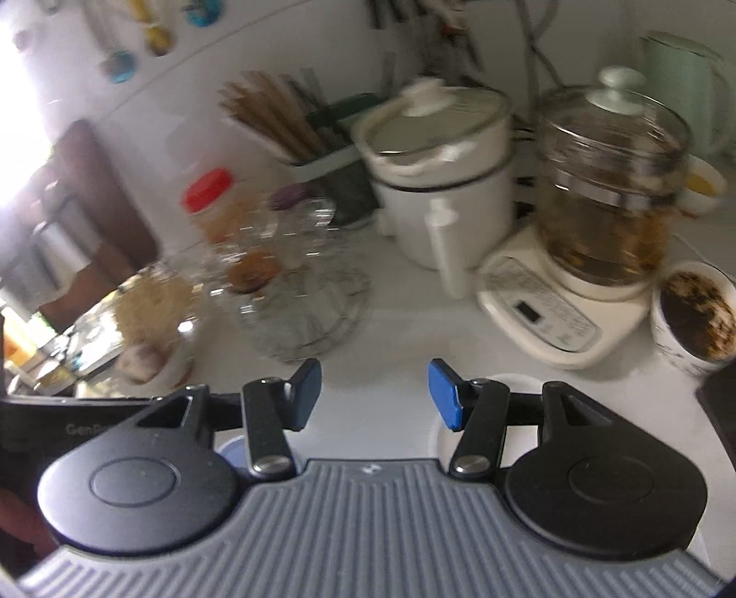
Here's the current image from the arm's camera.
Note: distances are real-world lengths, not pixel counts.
how far between the spot at pixel x=620, y=96 and the spot at pixel x=388, y=221
Roughly is fine.
=> 13 inches
camera to the spot at pixel x=80, y=297 distance pls
Roughly is fine.
=> 19 inches
distance from the spot at pixel x=552, y=301 to the spot at pixel x=421, y=357? Roughly is fine.
=> 6 inches
In this photo, does the spot at pixel x=620, y=96 lie less than 3 inches from the point the shot was taken from? Write 1 for yes and 0 for no.
=> 0
For my depth test, please say which of the spot at pixel x=421, y=357 and the spot at pixel x=388, y=221 is the farther object.
=> the spot at pixel x=388, y=221
Please report the distance between the lens and the spot at pixel x=101, y=247. Roughly is fine.
=> 17 inches
How far into the scene is the spot at pixel x=552, y=301, counting from the camera? Roughly is fine.
=> 12 inches
